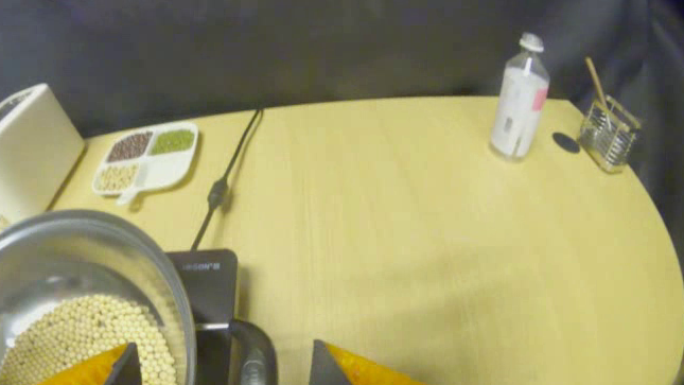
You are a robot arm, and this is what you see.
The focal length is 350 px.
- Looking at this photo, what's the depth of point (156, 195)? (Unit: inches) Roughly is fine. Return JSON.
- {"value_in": 16}
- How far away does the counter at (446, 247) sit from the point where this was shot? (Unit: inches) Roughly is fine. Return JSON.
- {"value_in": 14}
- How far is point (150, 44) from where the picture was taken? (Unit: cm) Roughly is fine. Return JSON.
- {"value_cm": 41}
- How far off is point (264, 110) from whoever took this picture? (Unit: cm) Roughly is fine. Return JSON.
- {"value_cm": 56}
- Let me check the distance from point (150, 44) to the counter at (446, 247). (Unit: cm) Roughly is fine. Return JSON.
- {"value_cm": 50}
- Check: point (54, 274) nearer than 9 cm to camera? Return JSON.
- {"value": false}
